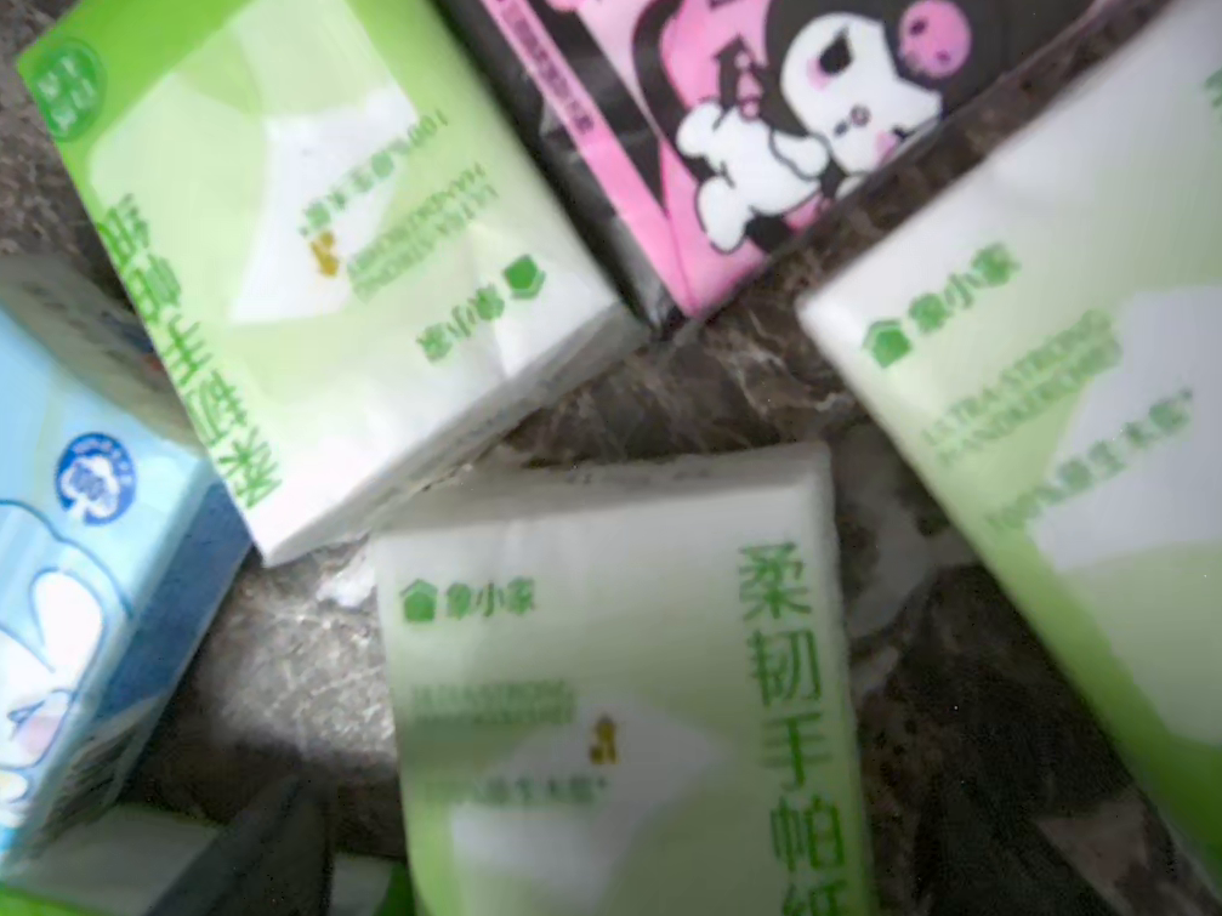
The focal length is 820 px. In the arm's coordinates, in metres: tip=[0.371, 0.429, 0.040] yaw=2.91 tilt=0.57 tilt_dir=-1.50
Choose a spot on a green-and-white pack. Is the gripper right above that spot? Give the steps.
Green-and-white pack: at (623, 707)
Where the gripper would land: (622, 811)
Gap right in the image ≈ 0.002 m
Gap up in the image ≈ 0.014 m
Image right, in the arm's axes = (cos(yaw), sin(yaw)) = (cos(2.91), sin(2.91)) = (-0.973, 0.230)
Image up, in the arm's axes = (-sin(yaw), cos(yaw)) = (-0.230, -0.973)
Move = gap right × image right + gap up × image up = 0.002 × (-0.973, 0.230) + 0.014 × (-0.230, -0.973) = (-0.005, -0.013) m
Target = tip + move = (0.371, 0.429) + (-0.005, -0.013) = (0.366, 0.416) m
Distance to move = √((-0.005)² + (-0.013)²) = 0.014 m
Lined up (within 0.02 m)? 0.014 < 0.02, so yes
